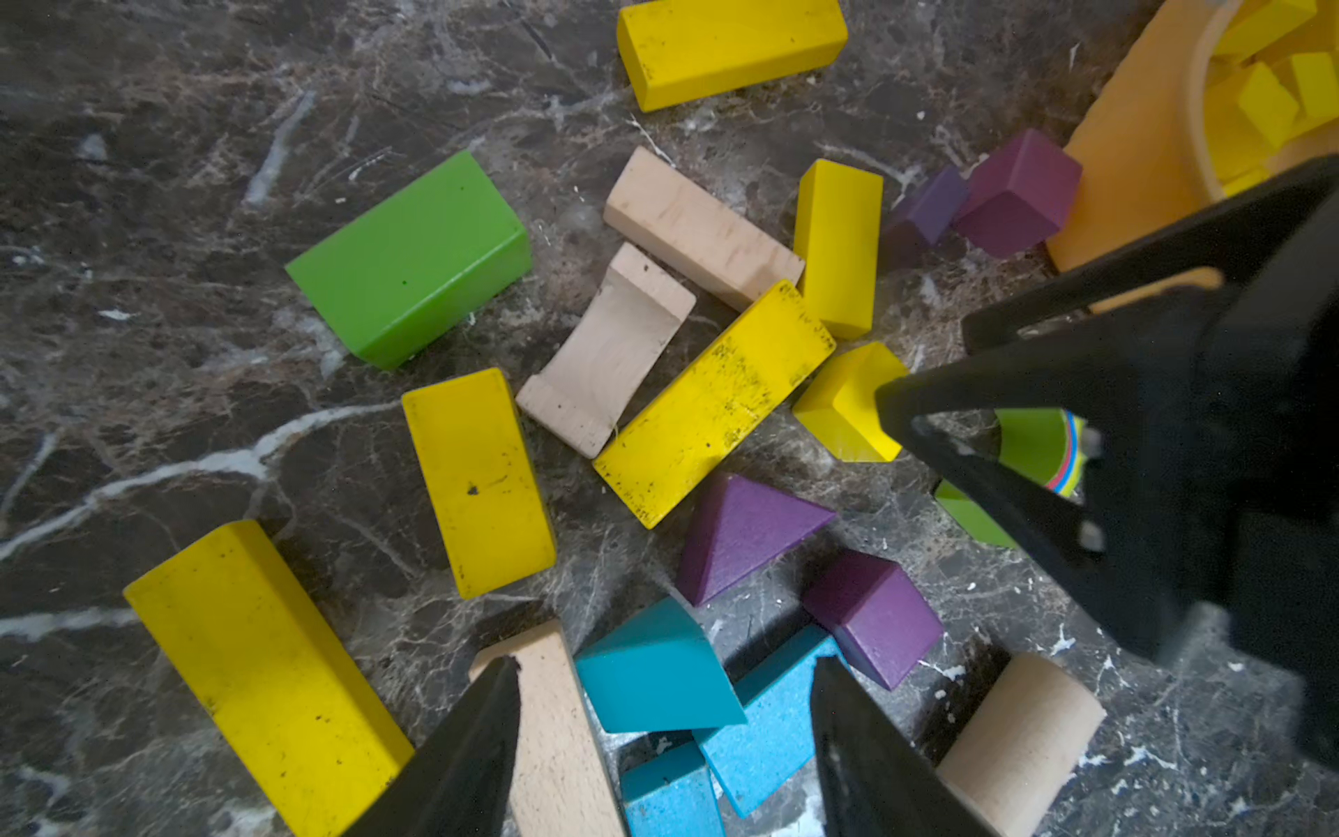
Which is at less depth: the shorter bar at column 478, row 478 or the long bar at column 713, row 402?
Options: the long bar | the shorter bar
the shorter bar
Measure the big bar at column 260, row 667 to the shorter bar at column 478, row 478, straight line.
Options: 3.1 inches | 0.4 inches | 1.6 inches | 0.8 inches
3.1 inches
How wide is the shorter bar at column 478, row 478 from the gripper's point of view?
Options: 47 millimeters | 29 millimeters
29 millimeters
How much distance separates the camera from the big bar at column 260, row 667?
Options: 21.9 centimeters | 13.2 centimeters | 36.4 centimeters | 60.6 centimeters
13.2 centimeters
